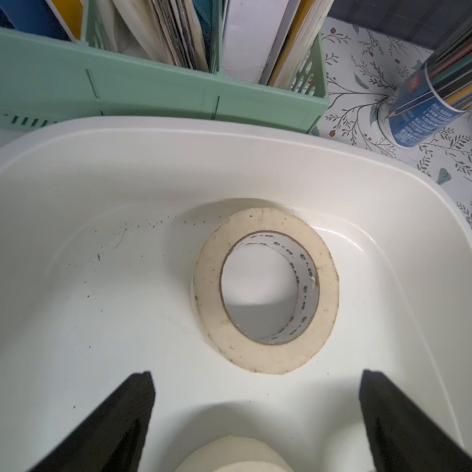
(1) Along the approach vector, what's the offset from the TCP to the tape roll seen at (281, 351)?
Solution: Looking down the gripper's axis, the fingertips are behind the tape roll seen at (281, 351) by 2.9in.
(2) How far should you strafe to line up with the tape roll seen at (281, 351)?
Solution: To line the gripper up with the tape roll seen at (281, 351), it needs to move 0.8in right.
